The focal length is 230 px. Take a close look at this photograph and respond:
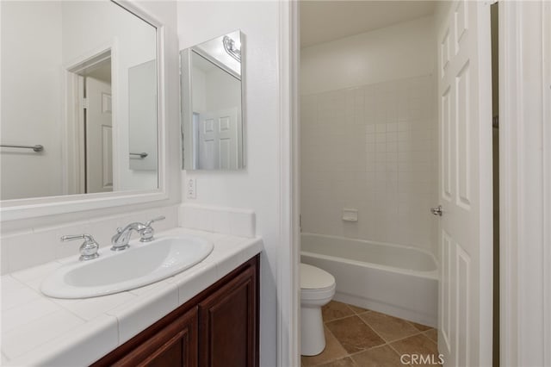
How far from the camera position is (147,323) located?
22.1 inches

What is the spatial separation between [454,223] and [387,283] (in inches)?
36.4

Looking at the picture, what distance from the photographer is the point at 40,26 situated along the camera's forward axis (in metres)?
0.85

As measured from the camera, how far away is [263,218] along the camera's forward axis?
1.10 metres

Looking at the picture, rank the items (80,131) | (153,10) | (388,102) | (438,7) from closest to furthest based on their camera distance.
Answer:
(80,131)
(153,10)
(438,7)
(388,102)

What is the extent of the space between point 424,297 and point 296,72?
1.79m

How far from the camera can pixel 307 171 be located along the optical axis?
2756 mm

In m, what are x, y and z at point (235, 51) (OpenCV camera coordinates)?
(-0.20, -0.66, 1.15)

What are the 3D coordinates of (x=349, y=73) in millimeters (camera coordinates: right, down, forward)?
(798, -1176, 2480)

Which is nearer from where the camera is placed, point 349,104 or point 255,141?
point 255,141

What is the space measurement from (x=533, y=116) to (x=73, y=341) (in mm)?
1217

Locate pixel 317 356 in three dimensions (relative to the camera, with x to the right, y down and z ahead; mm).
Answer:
(263, 1088, 1459)

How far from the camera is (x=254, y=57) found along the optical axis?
112 cm

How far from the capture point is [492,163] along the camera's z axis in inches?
30.9

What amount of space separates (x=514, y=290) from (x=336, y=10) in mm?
2297

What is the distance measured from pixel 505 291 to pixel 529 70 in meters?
0.66

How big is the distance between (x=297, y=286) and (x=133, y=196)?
0.88 m

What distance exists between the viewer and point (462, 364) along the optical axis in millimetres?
979

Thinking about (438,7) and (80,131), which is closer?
(80,131)

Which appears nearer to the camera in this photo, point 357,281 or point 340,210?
point 357,281

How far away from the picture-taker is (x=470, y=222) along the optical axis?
89 centimetres

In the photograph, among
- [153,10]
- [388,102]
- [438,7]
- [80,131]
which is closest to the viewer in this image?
[80,131]

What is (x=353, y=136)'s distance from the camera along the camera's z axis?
8.16 feet
